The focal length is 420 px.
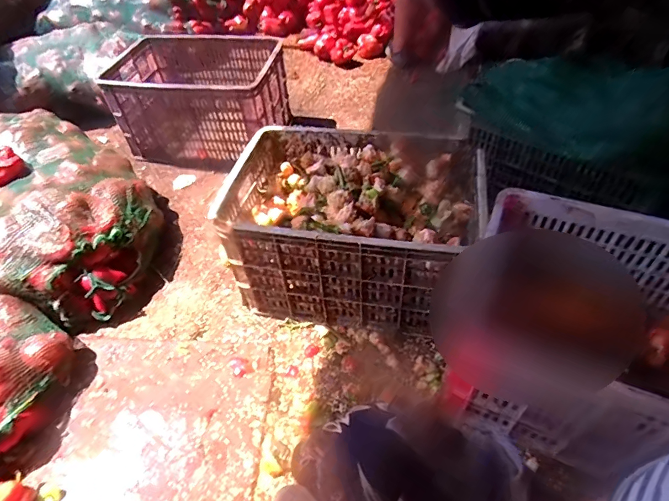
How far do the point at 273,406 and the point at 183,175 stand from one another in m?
0.89

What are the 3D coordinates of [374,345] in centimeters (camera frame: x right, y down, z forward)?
(8.7, 20.7, 91.3)

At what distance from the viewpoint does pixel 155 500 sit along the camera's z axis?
0.73 m

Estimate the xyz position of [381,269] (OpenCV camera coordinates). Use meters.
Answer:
(0.089, 0.036, 0.804)

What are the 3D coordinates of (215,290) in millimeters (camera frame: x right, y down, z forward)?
(-304, 102, 1072)

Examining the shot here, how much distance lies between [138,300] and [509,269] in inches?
34.46

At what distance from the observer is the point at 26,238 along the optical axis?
92.6cm

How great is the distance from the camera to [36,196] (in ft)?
3.27

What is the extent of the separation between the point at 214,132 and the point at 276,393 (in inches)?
34.65

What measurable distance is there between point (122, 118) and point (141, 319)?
0.75 metres

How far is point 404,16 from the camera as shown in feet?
6.36

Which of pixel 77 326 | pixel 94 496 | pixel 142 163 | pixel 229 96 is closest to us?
pixel 94 496

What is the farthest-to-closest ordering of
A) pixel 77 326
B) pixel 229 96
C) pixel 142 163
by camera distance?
pixel 142 163 > pixel 229 96 > pixel 77 326

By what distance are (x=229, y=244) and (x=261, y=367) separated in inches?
10.73

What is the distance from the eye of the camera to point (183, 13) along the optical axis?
78.87 inches

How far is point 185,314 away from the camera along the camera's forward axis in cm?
103.0

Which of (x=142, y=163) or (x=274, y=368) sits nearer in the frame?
(x=274, y=368)

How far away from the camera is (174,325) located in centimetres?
100.4

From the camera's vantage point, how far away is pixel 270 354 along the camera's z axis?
92.6cm

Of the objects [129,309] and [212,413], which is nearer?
[212,413]

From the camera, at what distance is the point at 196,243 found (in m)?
1.20

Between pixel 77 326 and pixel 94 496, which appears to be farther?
pixel 77 326

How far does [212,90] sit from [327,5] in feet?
4.34
